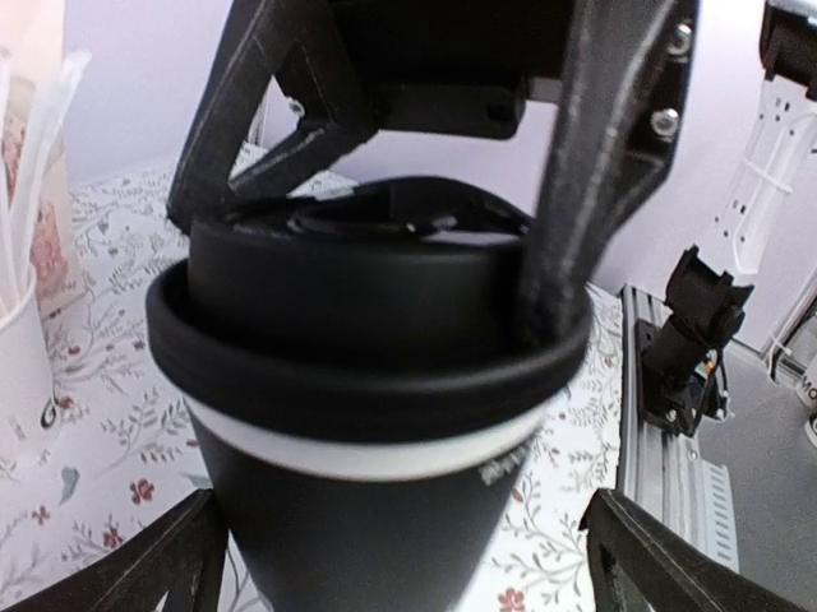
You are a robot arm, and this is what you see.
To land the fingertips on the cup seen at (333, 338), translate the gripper 9 millimetres left, 59 millimetres up and 15 millimetres back.
